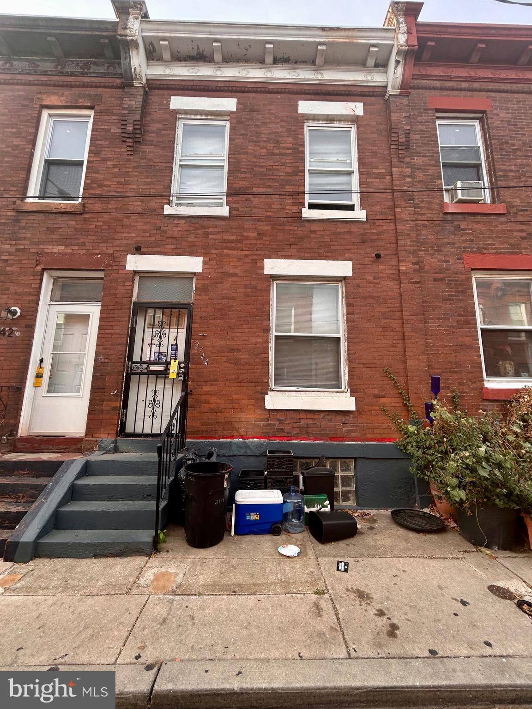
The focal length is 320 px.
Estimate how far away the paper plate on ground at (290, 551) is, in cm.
370.3
